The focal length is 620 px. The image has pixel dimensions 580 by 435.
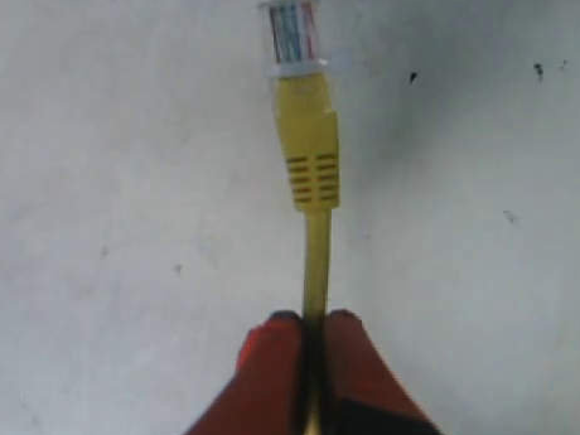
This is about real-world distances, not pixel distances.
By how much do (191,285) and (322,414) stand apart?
0.221 feet

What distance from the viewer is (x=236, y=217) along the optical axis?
6.23 inches

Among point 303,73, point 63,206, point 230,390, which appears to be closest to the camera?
point 230,390

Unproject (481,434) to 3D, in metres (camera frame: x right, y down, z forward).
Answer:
(0.053, 0.060, 0.174)

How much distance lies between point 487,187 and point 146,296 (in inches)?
3.64

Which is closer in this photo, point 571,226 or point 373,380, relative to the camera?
point 373,380

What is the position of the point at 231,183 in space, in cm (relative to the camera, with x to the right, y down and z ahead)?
(-1.5, -0.9, 15.7)

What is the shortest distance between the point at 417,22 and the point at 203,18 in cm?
5.3

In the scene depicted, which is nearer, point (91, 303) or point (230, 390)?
point (230, 390)

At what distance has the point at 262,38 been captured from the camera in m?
0.151

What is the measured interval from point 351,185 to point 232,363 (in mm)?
56

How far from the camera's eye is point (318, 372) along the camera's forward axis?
106 millimetres

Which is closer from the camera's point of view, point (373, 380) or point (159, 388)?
point (373, 380)

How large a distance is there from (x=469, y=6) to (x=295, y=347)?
0.101 metres

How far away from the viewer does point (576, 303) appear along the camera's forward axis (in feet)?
0.555

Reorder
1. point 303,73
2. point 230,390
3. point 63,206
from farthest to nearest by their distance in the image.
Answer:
point 63,206 > point 303,73 > point 230,390

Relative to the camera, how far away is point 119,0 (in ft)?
0.485

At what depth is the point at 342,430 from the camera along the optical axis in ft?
0.256

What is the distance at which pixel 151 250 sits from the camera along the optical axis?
15.8 centimetres

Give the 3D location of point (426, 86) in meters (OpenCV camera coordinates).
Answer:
(0.035, -0.033, 0.156)

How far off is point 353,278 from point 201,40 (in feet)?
0.235

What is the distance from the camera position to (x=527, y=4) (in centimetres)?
15.4

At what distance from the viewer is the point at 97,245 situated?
0.157m
